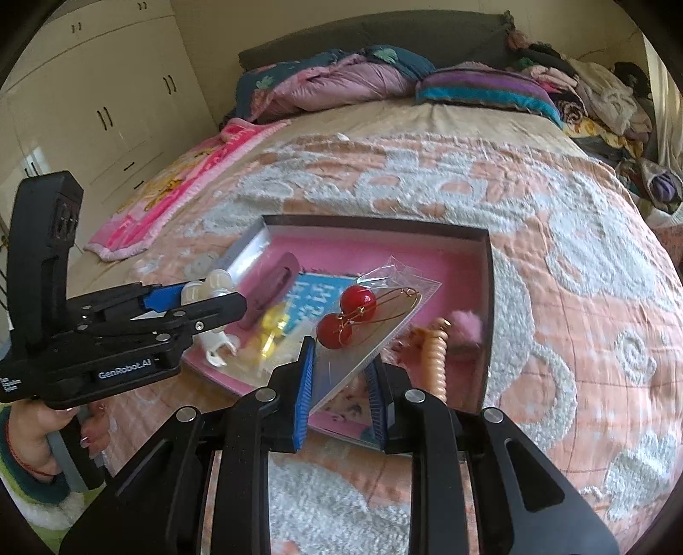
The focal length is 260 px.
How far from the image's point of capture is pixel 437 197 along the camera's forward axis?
0.369 metres

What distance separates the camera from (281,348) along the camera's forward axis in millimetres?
231

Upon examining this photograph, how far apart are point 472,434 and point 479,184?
424 mm

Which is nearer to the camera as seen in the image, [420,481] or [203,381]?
[420,481]

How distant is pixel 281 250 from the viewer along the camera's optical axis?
348 millimetres

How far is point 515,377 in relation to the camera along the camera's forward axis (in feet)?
0.561

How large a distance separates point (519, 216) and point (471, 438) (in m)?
0.348

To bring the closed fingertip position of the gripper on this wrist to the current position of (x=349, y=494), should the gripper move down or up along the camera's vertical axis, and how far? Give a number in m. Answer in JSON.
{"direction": "down", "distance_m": 0.123}

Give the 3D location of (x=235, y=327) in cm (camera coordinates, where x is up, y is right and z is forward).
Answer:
(-5.2, -11.5, 27.0)

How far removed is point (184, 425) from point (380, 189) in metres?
0.416

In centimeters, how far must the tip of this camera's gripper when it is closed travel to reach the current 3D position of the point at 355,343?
1.7

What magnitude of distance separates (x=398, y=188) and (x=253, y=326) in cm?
30.8

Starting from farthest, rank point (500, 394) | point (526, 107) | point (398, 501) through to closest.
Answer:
point (526, 107) > point (500, 394) > point (398, 501)

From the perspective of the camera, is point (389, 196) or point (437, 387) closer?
point (437, 387)

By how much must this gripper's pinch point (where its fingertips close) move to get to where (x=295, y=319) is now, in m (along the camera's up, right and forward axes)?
(-0.003, -0.046, 0.132)

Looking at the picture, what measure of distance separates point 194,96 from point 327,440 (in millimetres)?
3064

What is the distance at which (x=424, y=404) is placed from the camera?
69mm

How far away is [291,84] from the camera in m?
0.940

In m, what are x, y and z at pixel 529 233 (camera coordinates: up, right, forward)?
(0.062, 0.249, 0.274)

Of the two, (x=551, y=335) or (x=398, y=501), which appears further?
(x=551, y=335)

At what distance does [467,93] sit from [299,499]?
1185mm

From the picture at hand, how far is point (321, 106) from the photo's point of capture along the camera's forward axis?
1050mm

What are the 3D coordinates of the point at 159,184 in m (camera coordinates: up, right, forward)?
(0.427, -0.802, 0.905)

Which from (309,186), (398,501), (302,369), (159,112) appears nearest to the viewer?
(302,369)

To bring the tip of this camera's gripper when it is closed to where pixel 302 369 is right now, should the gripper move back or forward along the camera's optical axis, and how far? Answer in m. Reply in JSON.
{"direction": "back", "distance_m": 0.038}

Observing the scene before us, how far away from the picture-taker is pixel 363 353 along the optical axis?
11.0cm

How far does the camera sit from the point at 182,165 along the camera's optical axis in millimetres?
999
